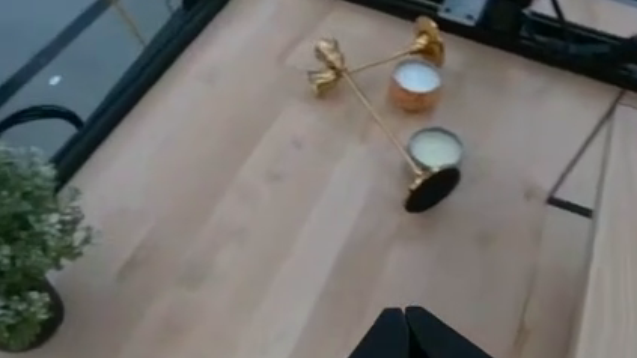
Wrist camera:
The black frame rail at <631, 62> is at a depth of 0.615 m.
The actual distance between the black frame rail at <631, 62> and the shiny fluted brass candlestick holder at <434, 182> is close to 0.346 m.
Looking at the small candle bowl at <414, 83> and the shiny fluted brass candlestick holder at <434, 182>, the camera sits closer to the shiny fluted brass candlestick holder.
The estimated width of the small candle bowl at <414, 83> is 0.059 m.
